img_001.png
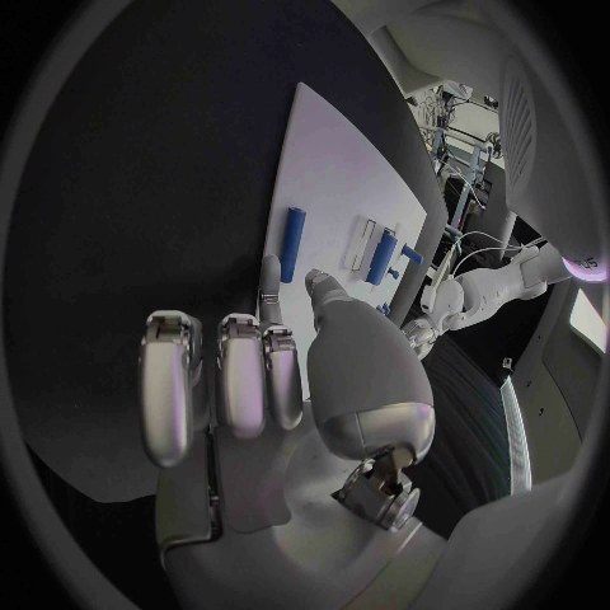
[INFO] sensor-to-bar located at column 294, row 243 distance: 126 mm
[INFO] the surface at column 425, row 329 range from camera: 370 mm
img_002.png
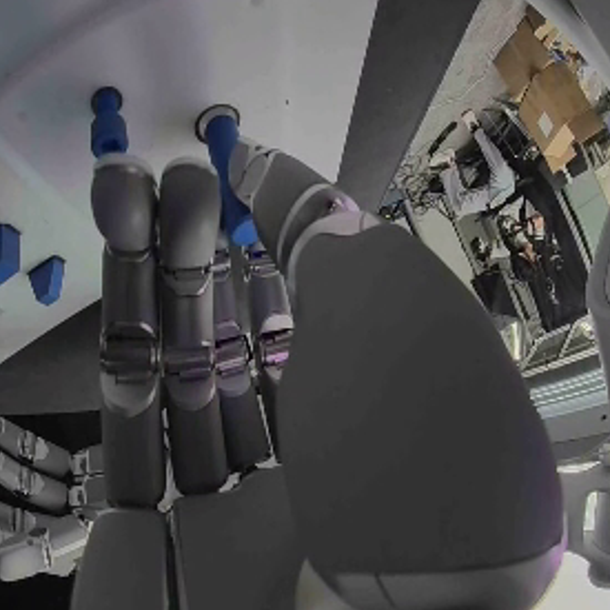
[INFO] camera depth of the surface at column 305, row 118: 160 mm
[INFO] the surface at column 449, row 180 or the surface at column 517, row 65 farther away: The surface at column 449, row 180
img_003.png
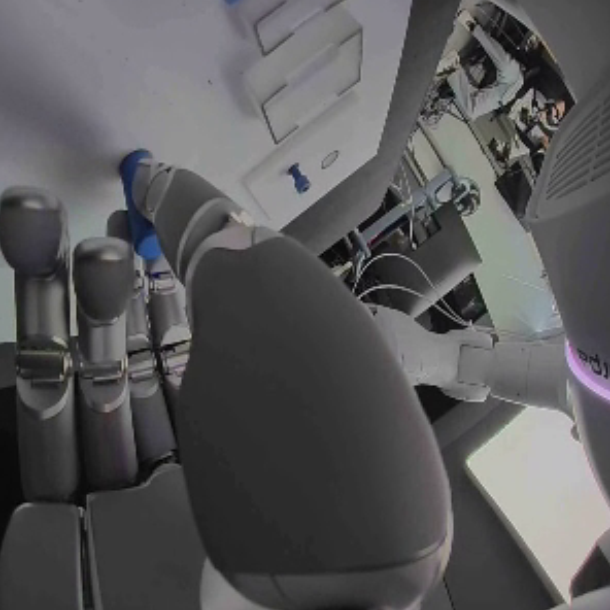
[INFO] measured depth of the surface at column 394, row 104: 279 mm
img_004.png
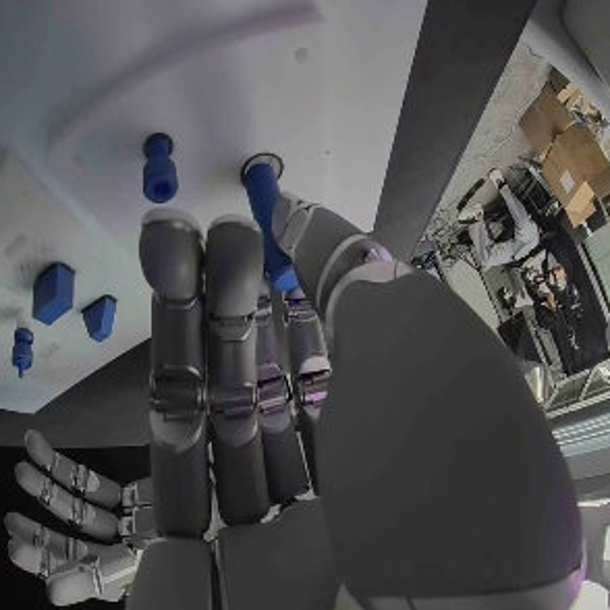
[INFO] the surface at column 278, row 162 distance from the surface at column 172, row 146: 53 mm
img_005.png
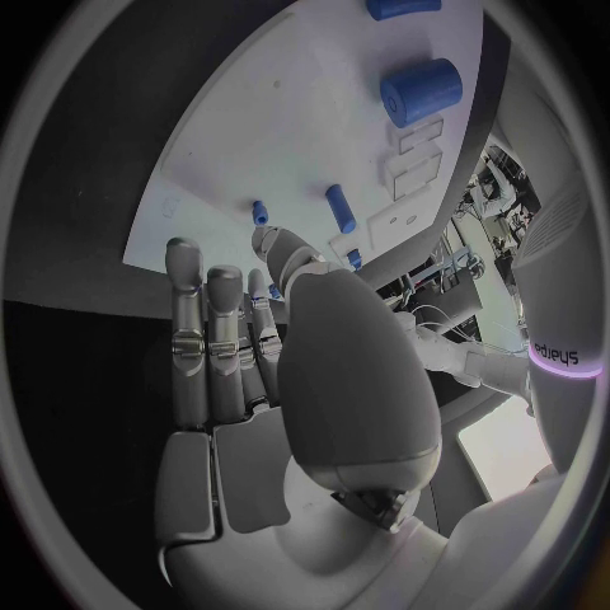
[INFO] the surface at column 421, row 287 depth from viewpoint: 1396 mm
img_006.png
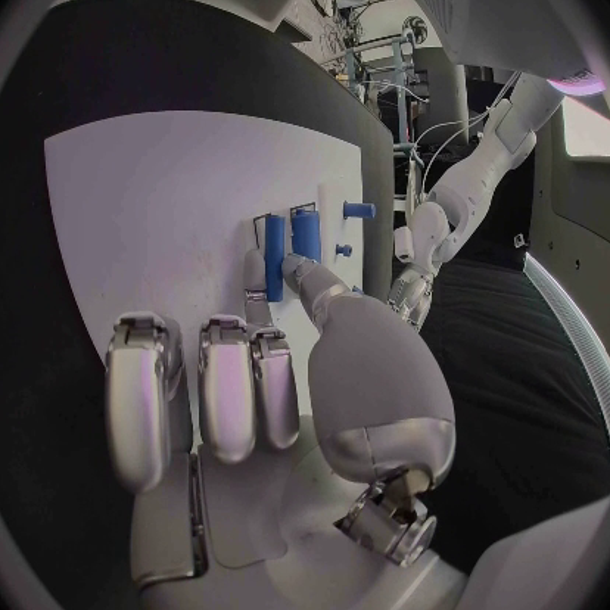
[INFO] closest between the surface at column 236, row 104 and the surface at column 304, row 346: The surface at column 236, row 104
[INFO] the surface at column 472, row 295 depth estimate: 1587 mm
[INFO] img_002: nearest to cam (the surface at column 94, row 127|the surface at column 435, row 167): The surface at column 94, row 127
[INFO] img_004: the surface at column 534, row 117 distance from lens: 1327 mm
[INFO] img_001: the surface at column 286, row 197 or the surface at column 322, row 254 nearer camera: The surface at column 286, row 197
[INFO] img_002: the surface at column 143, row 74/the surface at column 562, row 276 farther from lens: The surface at column 562, row 276
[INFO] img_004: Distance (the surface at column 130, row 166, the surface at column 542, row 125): 2229 mm
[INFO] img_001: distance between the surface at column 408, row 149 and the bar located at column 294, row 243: 236 mm
